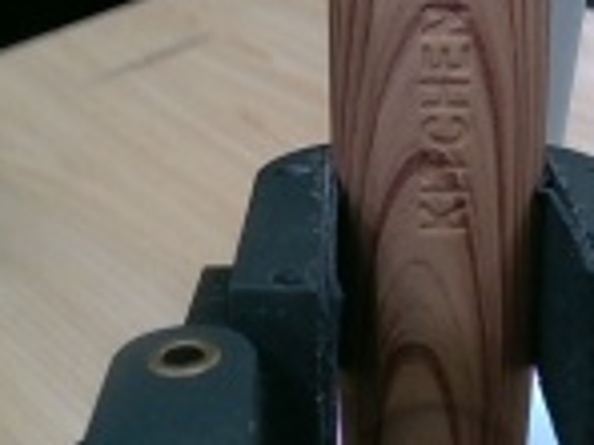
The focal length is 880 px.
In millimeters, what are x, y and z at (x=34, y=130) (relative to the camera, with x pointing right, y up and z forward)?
(-138, 50, 478)

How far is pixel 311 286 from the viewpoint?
0.07 meters

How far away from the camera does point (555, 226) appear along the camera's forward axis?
8.9cm

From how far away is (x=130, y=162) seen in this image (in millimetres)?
448

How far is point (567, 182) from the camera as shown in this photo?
9.2 cm

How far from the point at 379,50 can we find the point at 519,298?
31 millimetres

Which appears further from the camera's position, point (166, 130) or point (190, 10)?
point (190, 10)

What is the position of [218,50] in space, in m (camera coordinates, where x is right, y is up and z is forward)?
(-0.047, 0.106, 0.540)

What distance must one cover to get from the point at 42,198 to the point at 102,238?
0.05m

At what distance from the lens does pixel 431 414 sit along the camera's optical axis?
0.306 ft

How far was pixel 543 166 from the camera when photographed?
0.09 metres

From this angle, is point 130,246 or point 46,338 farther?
point 130,246

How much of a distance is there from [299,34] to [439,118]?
1.563 ft

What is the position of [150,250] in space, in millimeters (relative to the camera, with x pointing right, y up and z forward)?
(-63, -12, 392)

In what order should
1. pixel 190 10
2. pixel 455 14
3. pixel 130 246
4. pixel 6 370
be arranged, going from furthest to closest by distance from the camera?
1. pixel 190 10
2. pixel 130 246
3. pixel 6 370
4. pixel 455 14

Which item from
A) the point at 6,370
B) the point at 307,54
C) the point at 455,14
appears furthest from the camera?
the point at 307,54

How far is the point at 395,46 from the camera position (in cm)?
8.8

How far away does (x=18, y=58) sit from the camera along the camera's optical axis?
54.6 centimetres

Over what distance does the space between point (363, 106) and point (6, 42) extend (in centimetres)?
128.0

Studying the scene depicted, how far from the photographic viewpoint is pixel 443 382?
93 mm

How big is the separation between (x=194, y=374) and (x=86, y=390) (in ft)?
0.90

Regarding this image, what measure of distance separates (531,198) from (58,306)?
304 millimetres

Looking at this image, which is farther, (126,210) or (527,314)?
(126,210)
